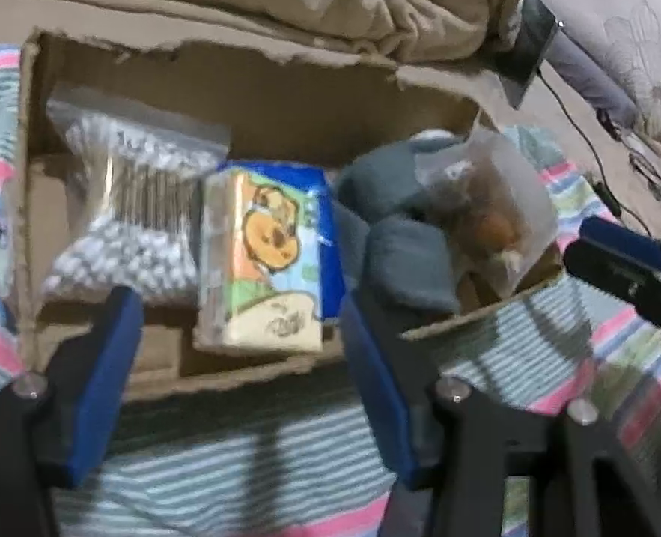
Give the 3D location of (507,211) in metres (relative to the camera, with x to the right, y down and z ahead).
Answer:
(0.086, -0.024, 0.210)

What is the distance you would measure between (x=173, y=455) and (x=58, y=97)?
14.9 centimetres

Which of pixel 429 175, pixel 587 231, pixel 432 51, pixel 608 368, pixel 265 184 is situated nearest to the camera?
pixel 265 184

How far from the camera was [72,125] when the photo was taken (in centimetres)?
15.9

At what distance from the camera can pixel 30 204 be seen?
0.16 metres

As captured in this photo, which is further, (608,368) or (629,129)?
(629,129)

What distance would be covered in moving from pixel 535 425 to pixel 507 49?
0.83m

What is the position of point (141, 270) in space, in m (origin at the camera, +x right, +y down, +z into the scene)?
(-0.064, 0.002, 0.148)

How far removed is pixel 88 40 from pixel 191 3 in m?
0.27

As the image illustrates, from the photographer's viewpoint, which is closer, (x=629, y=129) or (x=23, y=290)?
(x=23, y=290)

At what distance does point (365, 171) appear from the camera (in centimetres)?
22.2

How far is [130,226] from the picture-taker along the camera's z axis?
0.15m

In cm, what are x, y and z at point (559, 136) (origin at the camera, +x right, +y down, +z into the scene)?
(40.6, -20.3, 70.3)

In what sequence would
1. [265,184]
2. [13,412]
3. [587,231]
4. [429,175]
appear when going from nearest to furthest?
1. [13,412]
2. [265,184]
3. [429,175]
4. [587,231]

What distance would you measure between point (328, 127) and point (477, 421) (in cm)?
19.7

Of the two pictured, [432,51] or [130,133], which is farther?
[432,51]

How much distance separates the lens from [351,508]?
0.18 meters

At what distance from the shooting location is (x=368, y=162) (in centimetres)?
22.3

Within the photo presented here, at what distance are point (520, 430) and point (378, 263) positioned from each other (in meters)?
0.12

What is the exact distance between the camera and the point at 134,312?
10.8 cm

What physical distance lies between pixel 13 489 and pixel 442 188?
0.672 feet

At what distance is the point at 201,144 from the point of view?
0.20 m

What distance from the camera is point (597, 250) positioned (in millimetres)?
185
